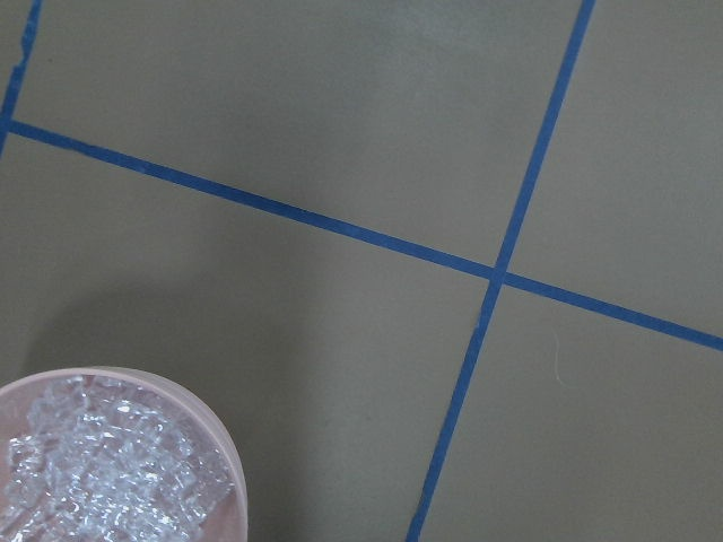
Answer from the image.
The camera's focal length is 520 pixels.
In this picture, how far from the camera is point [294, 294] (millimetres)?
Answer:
I'd say 411 mm.
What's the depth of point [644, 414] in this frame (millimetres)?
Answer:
Its depth is about 420 mm.
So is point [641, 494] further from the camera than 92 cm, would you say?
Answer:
nope
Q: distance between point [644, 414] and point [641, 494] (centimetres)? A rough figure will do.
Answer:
It's about 7 cm.
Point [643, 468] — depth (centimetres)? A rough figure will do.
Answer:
Estimated at 42 cm.
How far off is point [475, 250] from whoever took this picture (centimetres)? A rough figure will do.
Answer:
Estimated at 41 cm.
